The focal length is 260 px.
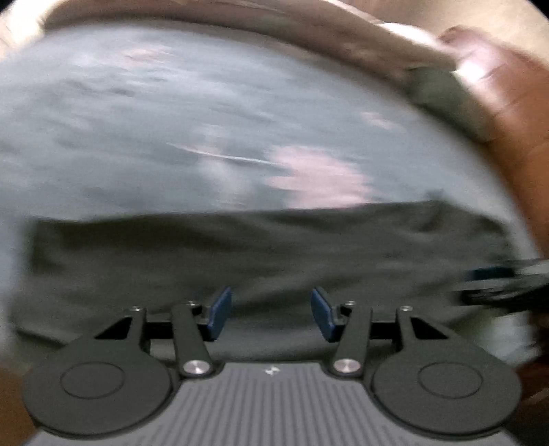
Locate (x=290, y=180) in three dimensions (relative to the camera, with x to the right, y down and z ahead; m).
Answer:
(0.019, -0.053, 0.260)

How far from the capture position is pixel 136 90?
0.790 ft

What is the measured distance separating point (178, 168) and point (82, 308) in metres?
0.140

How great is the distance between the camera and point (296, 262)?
0.201 meters

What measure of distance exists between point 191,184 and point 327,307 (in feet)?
0.502

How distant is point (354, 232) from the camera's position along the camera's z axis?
24.9 cm

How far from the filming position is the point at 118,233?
15.7 cm

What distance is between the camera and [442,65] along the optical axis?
0.735 meters

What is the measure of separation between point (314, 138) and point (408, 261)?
20.0 cm

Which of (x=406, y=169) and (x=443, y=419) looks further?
(x=406, y=169)

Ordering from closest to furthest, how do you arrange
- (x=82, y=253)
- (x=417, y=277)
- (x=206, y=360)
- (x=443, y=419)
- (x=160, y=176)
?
(x=443, y=419), (x=206, y=360), (x=82, y=253), (x=160, y=176), (x=417, y=277)

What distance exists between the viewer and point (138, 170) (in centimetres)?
19.2

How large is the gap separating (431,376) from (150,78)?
1.242 ft

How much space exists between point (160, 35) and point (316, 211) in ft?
1.483

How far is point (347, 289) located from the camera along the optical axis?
20.3 cm

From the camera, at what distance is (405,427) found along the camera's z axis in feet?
0.120

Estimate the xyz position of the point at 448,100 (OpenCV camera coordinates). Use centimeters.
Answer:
(70.5, -52.6, 74.0)

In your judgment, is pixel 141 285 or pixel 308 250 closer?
pixel 141 285

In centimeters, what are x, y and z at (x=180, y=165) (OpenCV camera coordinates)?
(-8.2, -6.0, 21.4)

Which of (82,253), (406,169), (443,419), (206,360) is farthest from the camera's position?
(406,169)

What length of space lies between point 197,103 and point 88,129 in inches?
5.19

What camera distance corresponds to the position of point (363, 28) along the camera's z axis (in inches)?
26.52

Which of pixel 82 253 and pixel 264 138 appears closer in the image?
pixel 82 253
